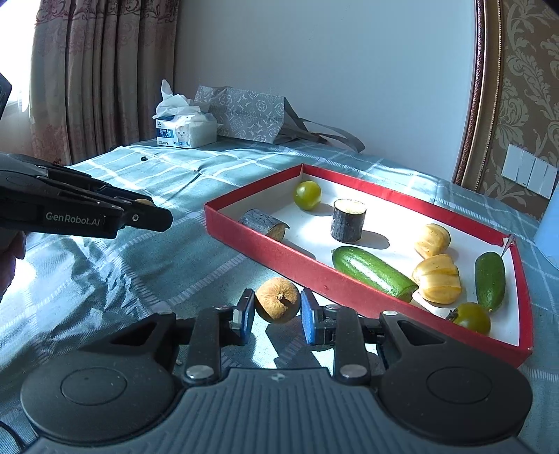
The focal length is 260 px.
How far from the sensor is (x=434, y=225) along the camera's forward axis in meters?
0.247

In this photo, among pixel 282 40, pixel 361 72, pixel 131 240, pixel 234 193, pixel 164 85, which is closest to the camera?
pixel 131 240

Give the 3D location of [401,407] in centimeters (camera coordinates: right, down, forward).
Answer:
(2.6, 3.7, 4.1)

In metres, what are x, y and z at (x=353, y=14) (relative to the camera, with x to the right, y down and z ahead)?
(0.233, -0.662, 0.560)

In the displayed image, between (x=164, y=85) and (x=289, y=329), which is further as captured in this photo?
(x=164, y=85)

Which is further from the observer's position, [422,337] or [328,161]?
[328,161]

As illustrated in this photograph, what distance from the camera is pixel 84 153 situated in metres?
0.811

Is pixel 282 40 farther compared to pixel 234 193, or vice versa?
pixel 282 40

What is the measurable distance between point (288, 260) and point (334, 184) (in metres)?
0.190

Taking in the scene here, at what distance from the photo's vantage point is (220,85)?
0.946m

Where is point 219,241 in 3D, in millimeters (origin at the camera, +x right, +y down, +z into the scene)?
(-55, 8, 249)

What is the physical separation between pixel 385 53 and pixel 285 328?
765 millimetres

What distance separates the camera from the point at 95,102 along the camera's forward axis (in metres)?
0.768

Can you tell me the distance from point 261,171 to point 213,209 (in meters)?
0.200

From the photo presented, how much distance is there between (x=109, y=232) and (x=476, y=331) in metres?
0.231

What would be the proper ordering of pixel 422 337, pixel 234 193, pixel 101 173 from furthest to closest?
1. pixel 101 173
2. pixel 234 193
3. pixel 422 337

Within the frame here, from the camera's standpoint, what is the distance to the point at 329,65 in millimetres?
685

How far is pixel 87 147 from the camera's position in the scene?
0.822 meters

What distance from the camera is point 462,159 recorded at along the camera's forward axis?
1.672 ft

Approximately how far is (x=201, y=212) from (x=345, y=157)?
0.378 meters

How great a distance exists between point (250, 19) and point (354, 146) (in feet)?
2.227

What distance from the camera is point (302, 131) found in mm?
649

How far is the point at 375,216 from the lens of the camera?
12.06 inches
